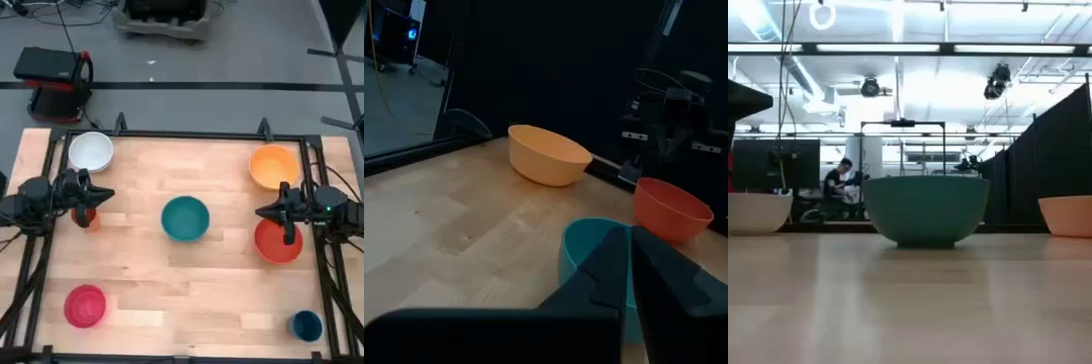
[request] Sideways adjustment for the teal bowl at [581, 239]?
A. left 3 cm
B. right 3 cm
[reply] A
[request] What's the remaining forward stroke to the teal bowl at [581, 239]?
A. 45 cm
B. 23 cm
[reply] B
